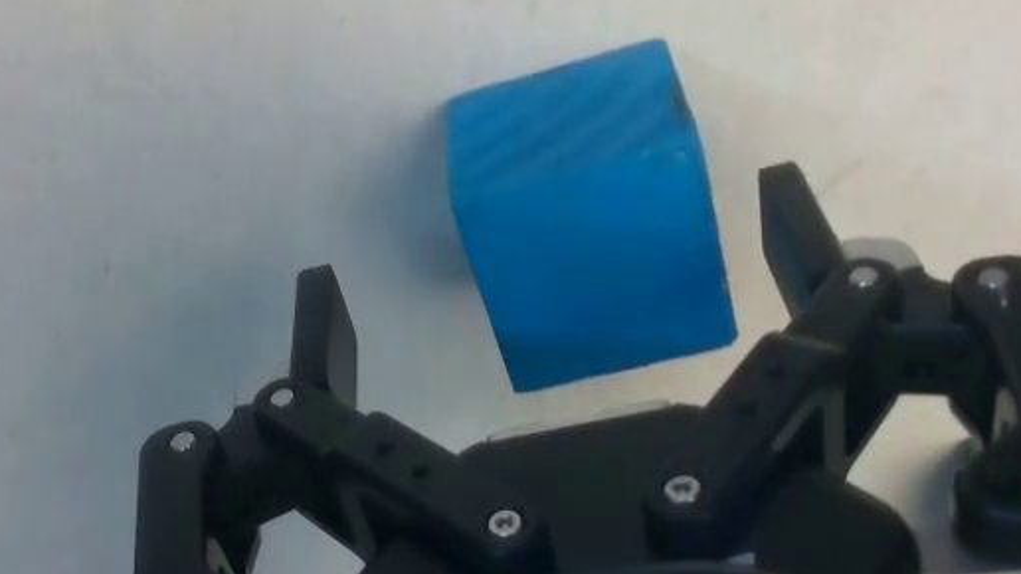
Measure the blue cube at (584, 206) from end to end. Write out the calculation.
True size: about 6.8 cm
Endpoints: (550, 70), (625, 368)
Size in pixels = sqrt((625 - 550)^2 + (368 - 70)^2) = 307 px
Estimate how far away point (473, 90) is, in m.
0.274
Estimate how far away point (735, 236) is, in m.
0.294
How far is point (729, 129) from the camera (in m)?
0.277
